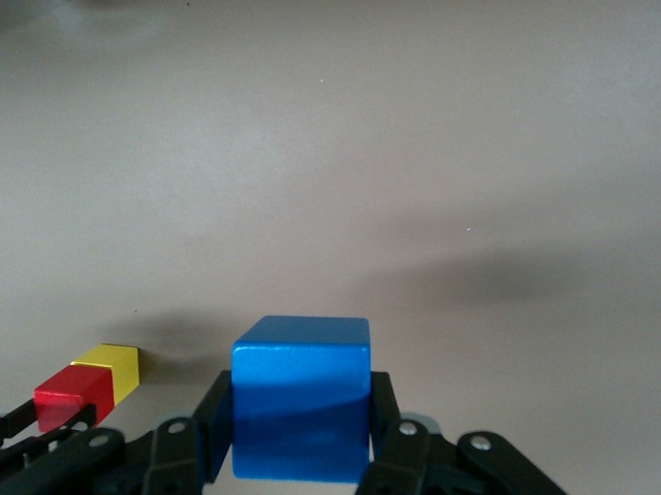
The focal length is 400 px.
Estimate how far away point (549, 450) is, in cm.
45.1
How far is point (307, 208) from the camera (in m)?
0.426
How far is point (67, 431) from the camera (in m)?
0.358
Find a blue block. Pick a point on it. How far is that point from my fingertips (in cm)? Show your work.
Where the fingertips would meet: at (306, 394), depth ~ 16.4 cm
Blue block: at (301, 396), depth ~ 13.8 cm
Forward = object depth - fingertip depth = 13.8 - 16.4 = -2.6 cm
Right of the fingertips ~ 0.0 cm
Down from the fingertips ~ -0.9 cm
Total distance = sqrt(forward**2 + right**2 + down**2) = sqrt((-2.6)**2 + 0.0**2 + (-0.9)**2) = 2.8 cm
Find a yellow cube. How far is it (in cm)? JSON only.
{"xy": [112, 365], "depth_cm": 43.0}
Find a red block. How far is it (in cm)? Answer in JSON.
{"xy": [65, 403], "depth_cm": 37.7}
